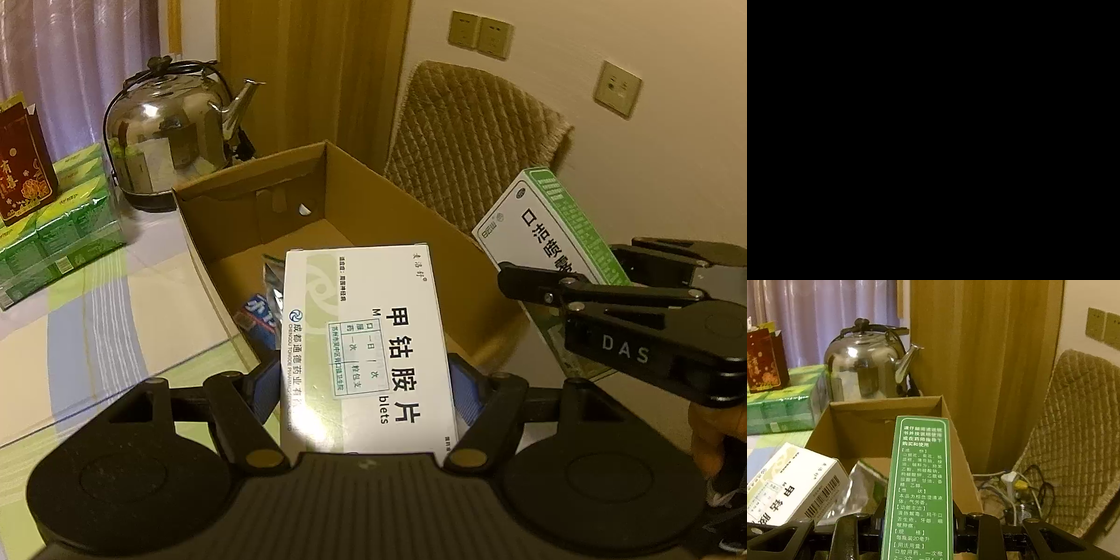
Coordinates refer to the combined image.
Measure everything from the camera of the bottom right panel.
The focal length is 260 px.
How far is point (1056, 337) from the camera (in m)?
0.734
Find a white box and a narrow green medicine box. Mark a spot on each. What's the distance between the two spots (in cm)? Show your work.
White box: at (792, 489), depth ≈ 16.7 cm
Narrow green medicine box: at (918, 493), depth ≈ 10.5 cm
Difference across the image ≈ 8.9 cm
Depth difference = 16.7 − 10.5 = 6.2 cm
Distance = √(difference across the image² + depth difference²) = √(8.9² + 6.2²) = 10.8 cm
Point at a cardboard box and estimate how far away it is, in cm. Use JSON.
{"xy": [889, 410], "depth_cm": 46.1}
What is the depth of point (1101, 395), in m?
0.510
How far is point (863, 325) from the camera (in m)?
0.602
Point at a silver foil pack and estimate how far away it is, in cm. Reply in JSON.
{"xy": [862, 482], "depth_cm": 34.8}
